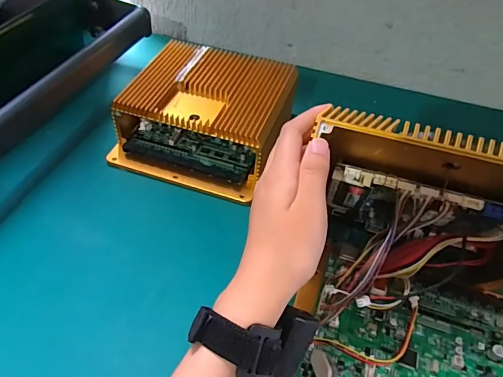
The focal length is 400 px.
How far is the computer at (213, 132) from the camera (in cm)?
49.6
